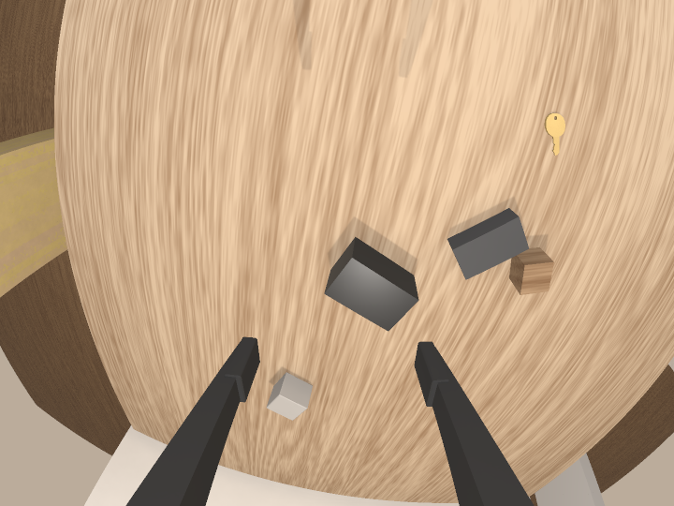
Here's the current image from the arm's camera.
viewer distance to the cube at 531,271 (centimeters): 27.9
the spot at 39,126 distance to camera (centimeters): 113.4
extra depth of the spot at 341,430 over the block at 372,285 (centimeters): 19.0
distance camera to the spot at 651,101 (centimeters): 20.4
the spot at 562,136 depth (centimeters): 24.8
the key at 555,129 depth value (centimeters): 24.4
